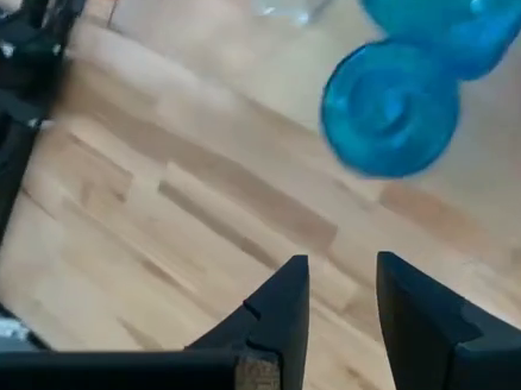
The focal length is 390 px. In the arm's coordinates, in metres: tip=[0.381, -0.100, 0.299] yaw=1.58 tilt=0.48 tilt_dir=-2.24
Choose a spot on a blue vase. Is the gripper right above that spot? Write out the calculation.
Blue vase: pixel (389, 105)
Where the gripper would land: (431, 204)
Gap right in the image ≈ 0.003 m
Gap up in the image ≈ 0.054 m
Image right, in the arm's axes = (cos(yaw), sin(yaw)) = (cos(1.58), sin(1.58)) = (-0.009, 1.000)
Image up, in the arm's axes = (-sin(yaw), cos(yaw)) = (-1.000, -0.009)
Move = gap right * image right + gap up * image up = 0.003 * (-0.009, 1.000) + 0.054 * (-1.000, -0.009) = (-0.054, 0.003) m
Goal = tip + move = (0.381, -0.100) + (-0.054, 0.003) = (0.327, -0.097) m
Distance to move = sqrt((-0.054)^2 + 0.003^2) = 0.054 m
Lined up (within 0.02 m)? 0.054 >= 0.02, so no
